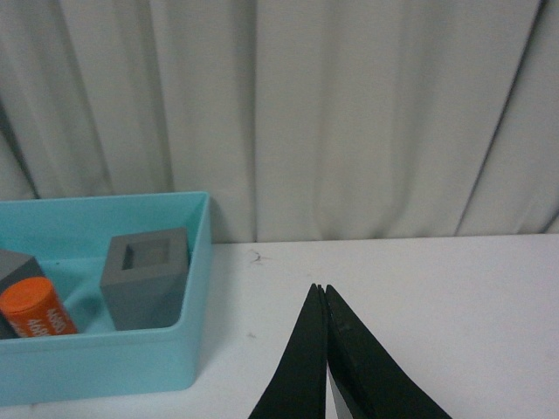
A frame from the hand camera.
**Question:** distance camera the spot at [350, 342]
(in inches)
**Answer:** It's roughly 2.9in from the lens.

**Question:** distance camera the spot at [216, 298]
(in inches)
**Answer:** It's roughly 17.8in from the lens.

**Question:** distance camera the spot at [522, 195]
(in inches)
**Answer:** It's roughly 19.8in from the lens.

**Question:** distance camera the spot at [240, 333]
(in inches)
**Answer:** It's roughly 15.9in from the lens.

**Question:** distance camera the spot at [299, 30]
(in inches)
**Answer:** It's roughly 14.2in from the lens.

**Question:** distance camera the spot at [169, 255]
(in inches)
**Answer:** It's roughly 15.6in from the lens.

